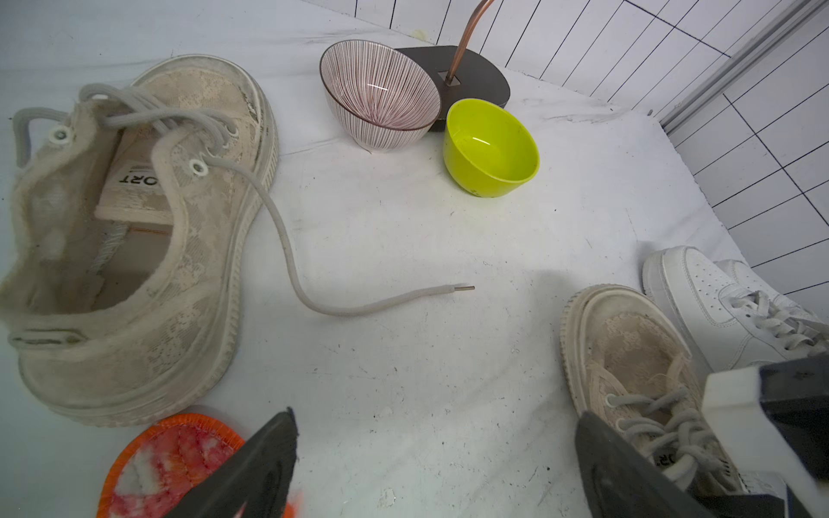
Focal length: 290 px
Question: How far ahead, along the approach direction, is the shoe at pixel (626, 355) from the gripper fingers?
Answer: 13.5 cm

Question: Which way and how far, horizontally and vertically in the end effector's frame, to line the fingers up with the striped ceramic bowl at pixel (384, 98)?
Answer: 4.5 cm left, 9.2 cm up

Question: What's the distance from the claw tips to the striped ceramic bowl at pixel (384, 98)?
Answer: 31.1 cm

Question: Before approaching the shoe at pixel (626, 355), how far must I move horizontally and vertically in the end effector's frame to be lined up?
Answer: 18.0 cm right, 10.2 cm down

